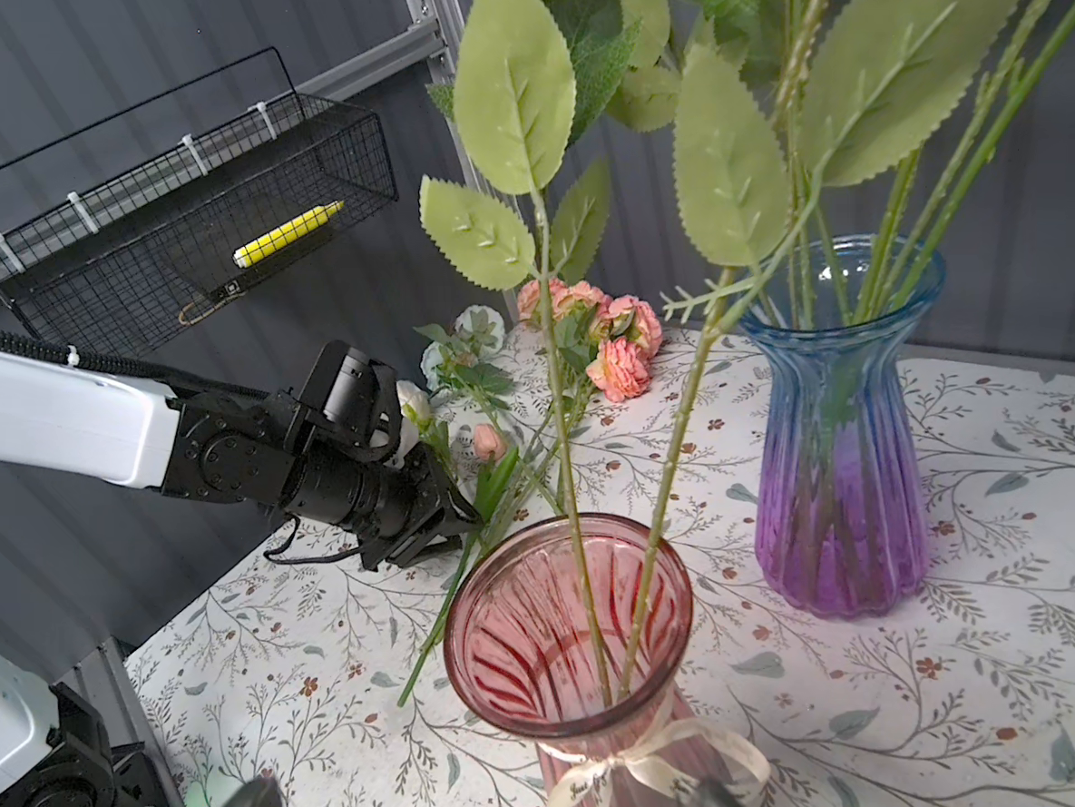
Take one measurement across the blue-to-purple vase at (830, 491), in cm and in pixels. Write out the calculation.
Real span ≈ 18.9 cm
Opposite edges: (823, 615), (842, 307)
Apparent span = √((842 - 823)² + (615 - 307)²) = 309 px
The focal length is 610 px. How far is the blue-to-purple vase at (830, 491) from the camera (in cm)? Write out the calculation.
Distance from the camera = focal length · real span / apparent span = 610 · 18.9 / 309 = 37.3 cm
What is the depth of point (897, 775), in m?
0.34
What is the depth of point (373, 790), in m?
0.45
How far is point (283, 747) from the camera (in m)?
0.51
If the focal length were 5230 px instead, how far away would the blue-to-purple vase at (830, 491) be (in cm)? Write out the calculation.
Distance from the camera = focal length · real span / apparent span = 5230 · 18.9 / 309 = 319.9 cm
